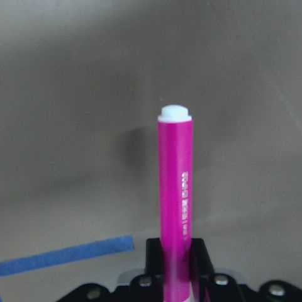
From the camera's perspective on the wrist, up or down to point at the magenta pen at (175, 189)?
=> up
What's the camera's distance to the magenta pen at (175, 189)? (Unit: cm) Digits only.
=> 13.5
